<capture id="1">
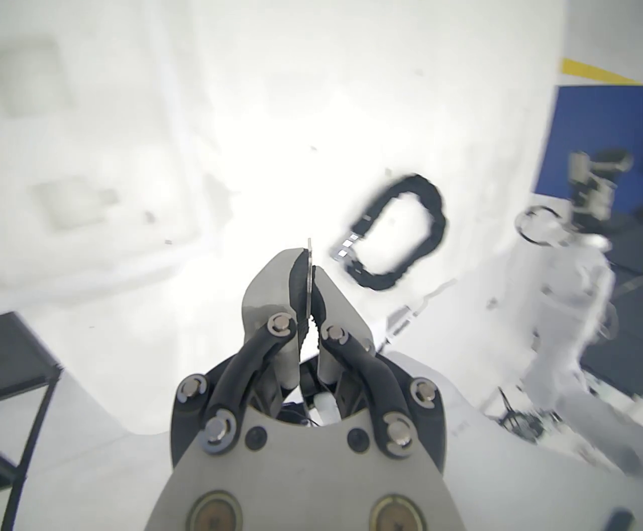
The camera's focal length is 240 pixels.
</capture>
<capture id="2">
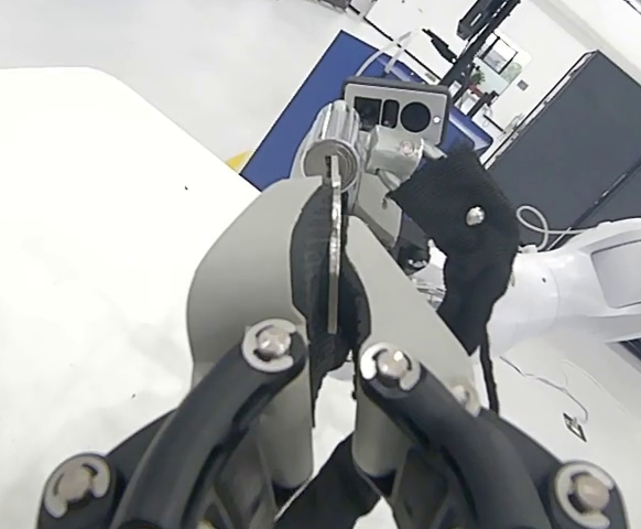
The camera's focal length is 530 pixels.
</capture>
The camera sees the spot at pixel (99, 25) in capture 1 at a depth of 6.3 in.
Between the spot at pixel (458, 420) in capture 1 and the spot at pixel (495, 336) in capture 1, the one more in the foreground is the spot at pixel (458, 420) in capture 1.
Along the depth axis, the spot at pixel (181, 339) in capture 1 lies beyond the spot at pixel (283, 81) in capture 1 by 2.3 in.
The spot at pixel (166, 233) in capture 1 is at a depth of 9.6 in.
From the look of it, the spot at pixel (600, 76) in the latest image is 138.2 in from the camera.
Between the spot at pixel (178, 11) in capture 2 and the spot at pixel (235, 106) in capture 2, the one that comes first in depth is the spot at pixel (235, 106) in capture 2.
